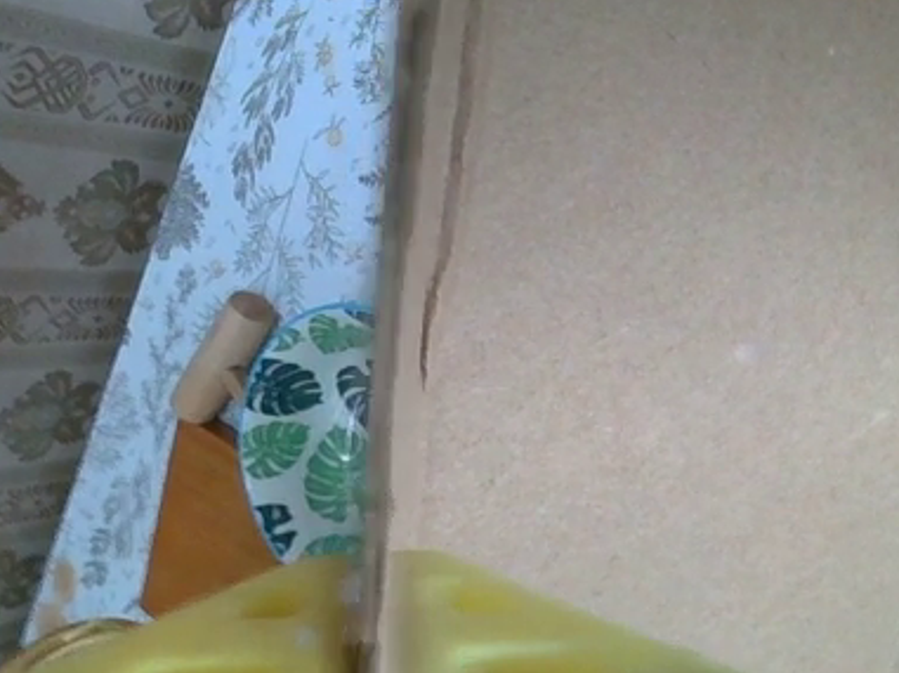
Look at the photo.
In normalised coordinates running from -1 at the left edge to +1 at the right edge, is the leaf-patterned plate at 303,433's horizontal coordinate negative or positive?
Negative
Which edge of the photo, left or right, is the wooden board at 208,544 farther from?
Right
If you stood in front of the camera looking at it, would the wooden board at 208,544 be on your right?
Yes
